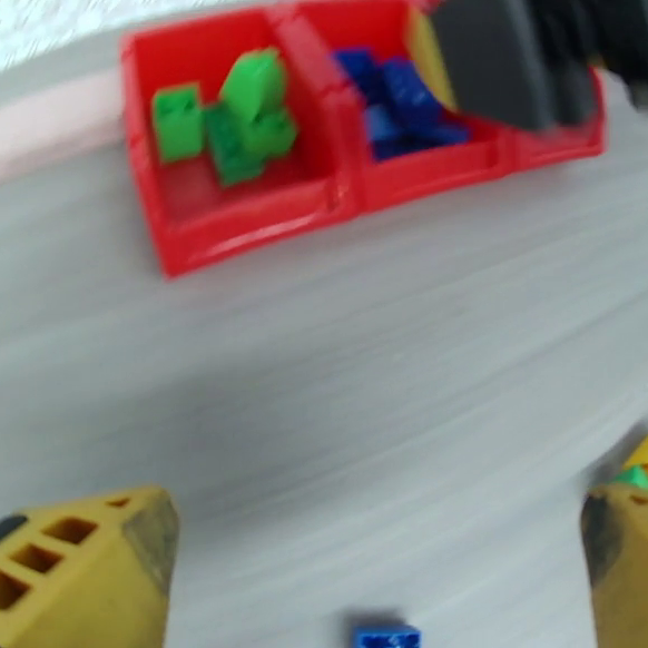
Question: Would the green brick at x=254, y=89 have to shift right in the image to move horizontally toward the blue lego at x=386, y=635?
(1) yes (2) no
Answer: 1

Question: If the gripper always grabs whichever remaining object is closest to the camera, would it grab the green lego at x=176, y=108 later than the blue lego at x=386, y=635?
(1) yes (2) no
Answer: 1

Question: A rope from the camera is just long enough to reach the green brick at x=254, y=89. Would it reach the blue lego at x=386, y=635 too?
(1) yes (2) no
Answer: 1

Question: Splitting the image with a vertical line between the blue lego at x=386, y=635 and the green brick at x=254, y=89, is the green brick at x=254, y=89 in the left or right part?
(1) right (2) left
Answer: 2

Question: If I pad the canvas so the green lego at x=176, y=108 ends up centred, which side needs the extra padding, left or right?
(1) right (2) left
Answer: 2

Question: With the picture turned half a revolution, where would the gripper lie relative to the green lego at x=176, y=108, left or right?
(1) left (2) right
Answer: 1

